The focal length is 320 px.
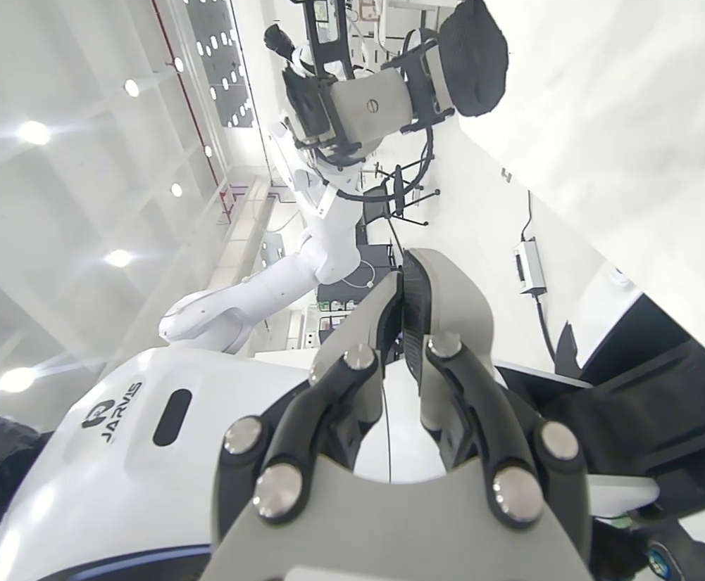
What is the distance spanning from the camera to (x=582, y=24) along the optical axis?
27.6 cm

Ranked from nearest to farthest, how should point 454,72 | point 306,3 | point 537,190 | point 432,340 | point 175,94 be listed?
point 432,340, point 454,72, point 306,3, point 537,190, point 175,94

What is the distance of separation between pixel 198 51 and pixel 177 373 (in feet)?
24.351

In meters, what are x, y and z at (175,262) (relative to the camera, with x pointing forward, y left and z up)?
(5.784, 2.886, 0.516)

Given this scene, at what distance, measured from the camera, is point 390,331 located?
4.34 inches

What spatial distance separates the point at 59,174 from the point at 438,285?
5.656 meters

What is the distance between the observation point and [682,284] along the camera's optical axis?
0.202 metres

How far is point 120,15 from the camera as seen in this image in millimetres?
4855

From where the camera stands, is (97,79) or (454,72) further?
(97,79)

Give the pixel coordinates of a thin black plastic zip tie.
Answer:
(387,413)

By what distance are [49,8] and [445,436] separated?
638.1 centimetres

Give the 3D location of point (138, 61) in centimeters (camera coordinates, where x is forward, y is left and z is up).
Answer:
(512.6, 318.4, 351.5)

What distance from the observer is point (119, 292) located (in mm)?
5057

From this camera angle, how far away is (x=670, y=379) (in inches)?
20.80

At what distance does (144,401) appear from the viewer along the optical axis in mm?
441

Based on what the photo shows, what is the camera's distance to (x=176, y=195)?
19.096ft

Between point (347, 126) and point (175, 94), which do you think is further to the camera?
point (175, 94)

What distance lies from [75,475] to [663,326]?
0.941 metres

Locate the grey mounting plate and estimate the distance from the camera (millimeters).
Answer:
(375, 555), 54 millimeters
